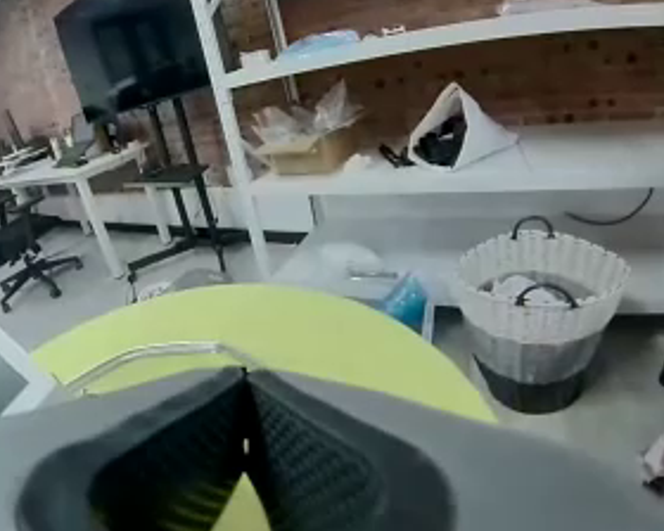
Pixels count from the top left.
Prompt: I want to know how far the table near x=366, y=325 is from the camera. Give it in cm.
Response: 41.6 cm

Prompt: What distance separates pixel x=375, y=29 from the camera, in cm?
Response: 145.3 cm

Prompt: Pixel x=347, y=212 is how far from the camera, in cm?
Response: 197.8 cm

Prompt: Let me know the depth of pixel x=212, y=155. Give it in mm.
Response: 2112 mm

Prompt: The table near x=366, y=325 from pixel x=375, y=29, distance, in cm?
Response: 155.0 cm

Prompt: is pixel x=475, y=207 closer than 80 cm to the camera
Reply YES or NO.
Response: NO

